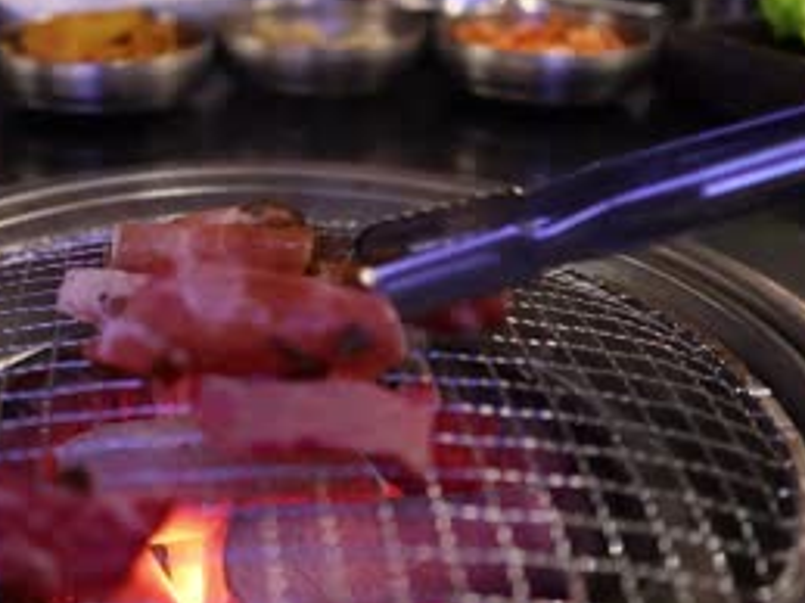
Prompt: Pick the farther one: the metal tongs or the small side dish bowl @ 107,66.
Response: The small side dish bowl

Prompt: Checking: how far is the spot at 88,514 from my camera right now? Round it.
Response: 51 centimetres

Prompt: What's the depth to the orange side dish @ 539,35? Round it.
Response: 85 centimetres

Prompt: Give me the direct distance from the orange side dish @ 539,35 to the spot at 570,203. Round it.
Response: 34 centimetres

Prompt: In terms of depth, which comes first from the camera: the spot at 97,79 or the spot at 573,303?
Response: The spot at 573,303

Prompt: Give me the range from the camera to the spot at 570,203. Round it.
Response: 53 centimetres

